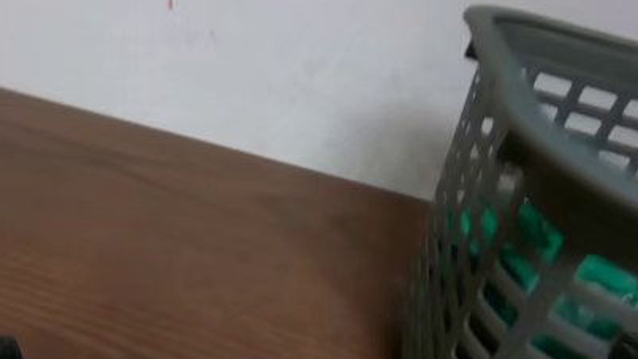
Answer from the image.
Query: More than 40 cm between the camera and the spot at x=306, y=155?
Options: Yes | No
Result: Yes
Query: Is the spot at x=179, y=34 in excess of 100 cm from the lens?
Options: Yes | No
Result: No
Query: Need depth of the spot at x=67, y=228 from the camera.
Options: 94.3 cm | 47.8 cm | 367.4 cm | 186.2 cm
Result: 47.8 cm
Query: closer to camera: the spot at x=269, y=163 or the spot at x=404, y=277?
Options: the spot at x=269, y=163 | the spot at x=404, y=277
Result: the spot at x=404, y=277
Query: How far is the spot at x=67, y=228 away from the spot at x=404, y=277?
Options: 22.2 cm | 54.5 cm | 85.4 cm | 34.8 cm
Result: 34.8 cm
